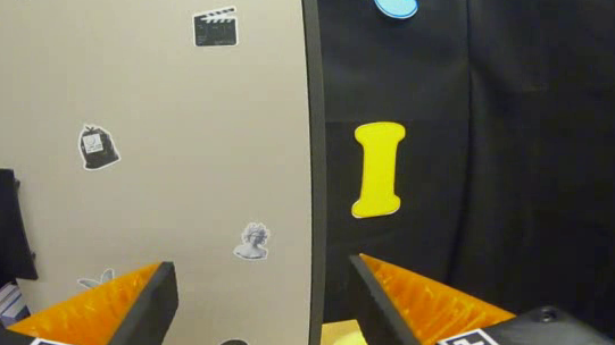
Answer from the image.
The shoe cabinet door seen at (147, 137) sits 32.0 centimeters from the camera.
Of the point at (548, 210) and the point at (134, 127), the more remote from the camera is the point at (548, 210).
The real-world distance between the point at (134, 127) and the shoe cabinet door seen at (147, 137) is approximately 1.6 centimeters.
The range from the camera to the point at (81, 282) is 33.7 centimeters.
The point at (279, 168) lies at a distance from the point at (372, 60) of about 55.2 centimeters.
The point at (279, 168) sits 34.0 centimeters from the camera.
The depth of the point at (372, 60) minus the depth of the point at (51, 220) comes out to 46.9 centimeters.
The camera sees the point at (249, 129) at a depth of 32.9 centimeters.
